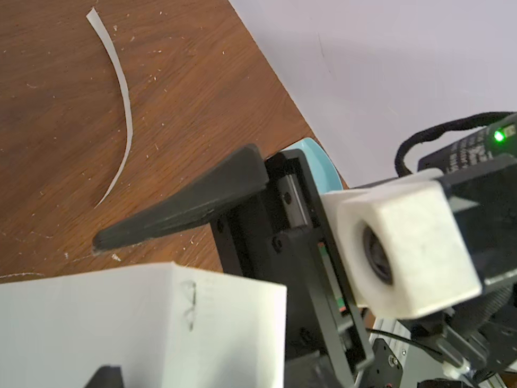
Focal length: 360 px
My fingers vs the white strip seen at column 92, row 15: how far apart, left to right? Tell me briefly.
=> 14.0 centimetres left, more or less.
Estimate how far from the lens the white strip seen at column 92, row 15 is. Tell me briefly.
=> Close to 41.2 centimetres.
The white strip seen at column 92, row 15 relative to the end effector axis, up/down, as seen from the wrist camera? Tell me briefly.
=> Just 5.1 centimetres up.
